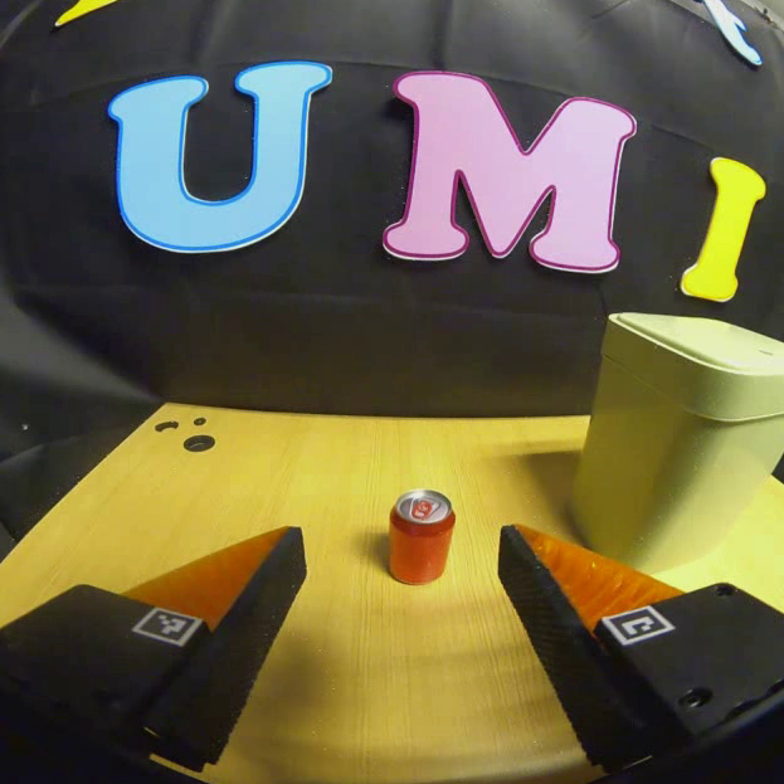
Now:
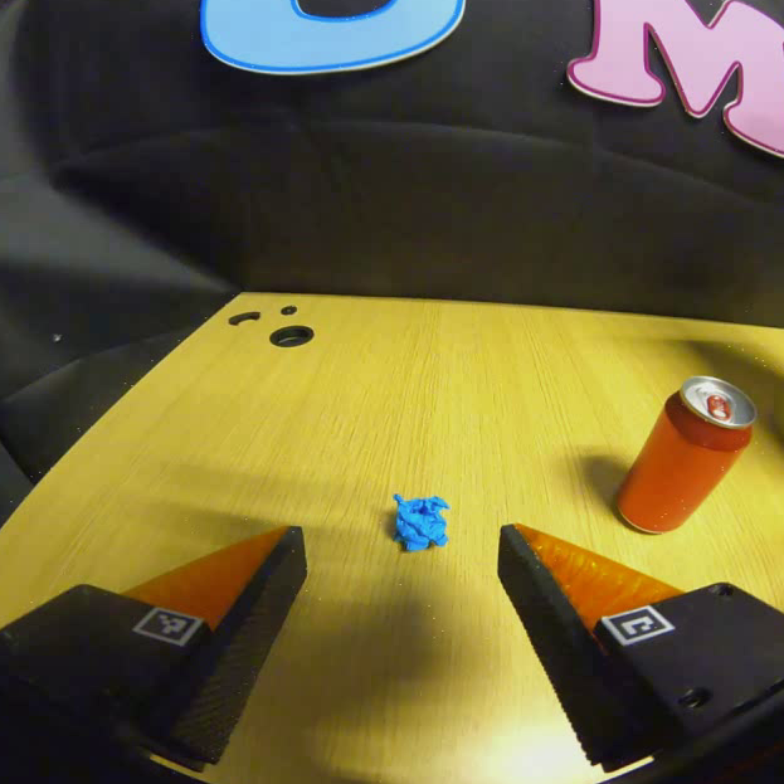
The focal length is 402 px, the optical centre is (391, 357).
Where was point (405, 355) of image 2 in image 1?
[272, 460]
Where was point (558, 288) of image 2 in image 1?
[399, 402]
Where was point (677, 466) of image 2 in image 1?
[412, 546]
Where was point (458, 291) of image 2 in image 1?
[321, 407]
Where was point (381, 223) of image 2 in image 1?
[258, 359]
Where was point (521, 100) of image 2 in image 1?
[350, 264]
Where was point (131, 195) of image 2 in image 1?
[80, 324]
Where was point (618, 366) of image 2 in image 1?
[441, 469]
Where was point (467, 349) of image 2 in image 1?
[317, 455]
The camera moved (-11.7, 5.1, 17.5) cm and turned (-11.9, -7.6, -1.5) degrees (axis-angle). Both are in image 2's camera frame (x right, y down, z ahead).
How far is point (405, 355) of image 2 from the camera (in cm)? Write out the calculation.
Same point in image 1: (272, 460)
Lens distortion: too large to triangulate
Depth: about 42.6 cm
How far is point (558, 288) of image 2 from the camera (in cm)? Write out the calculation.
Same point in image 1: (399, 402)
Lens distortion: too large to triangulate
Depth: about 49.1 cm
